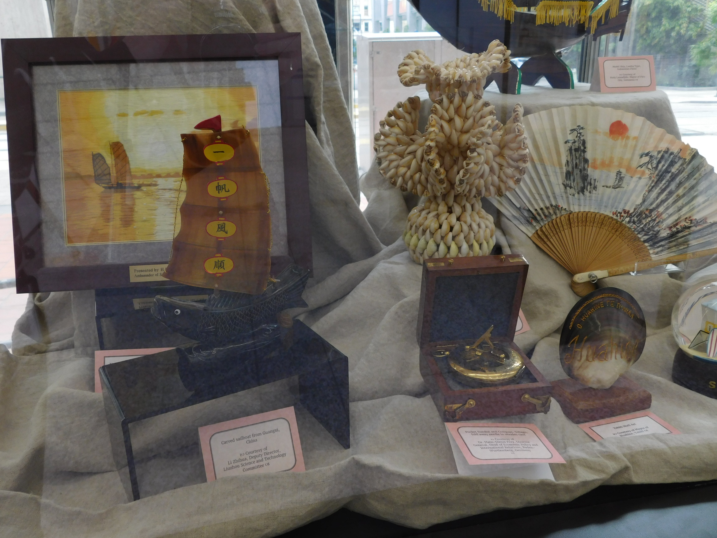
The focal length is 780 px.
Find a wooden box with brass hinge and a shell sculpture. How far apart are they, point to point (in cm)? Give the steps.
Wooden box with brass hinge: at (477, 338), depth ≈ 76.1 cm
Shell sculpture: at (451, 154), depth ≈ 79.6 cm
Gap in the image plane ≈ 18.6 cm
Depth gap = 79.6 - 76.1 = 3.5 cm
Total distance = √(gap in the image plane² + depth gap²) = √(18.6² + 3.5²) = 18.9 cm
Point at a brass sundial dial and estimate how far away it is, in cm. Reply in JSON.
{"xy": [484, 361], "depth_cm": 72.4}
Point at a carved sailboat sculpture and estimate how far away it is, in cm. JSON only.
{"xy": [223, 214], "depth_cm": 64.1}
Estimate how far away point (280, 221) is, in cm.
73.6
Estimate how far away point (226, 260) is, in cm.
65.0
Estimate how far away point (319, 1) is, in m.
0.77
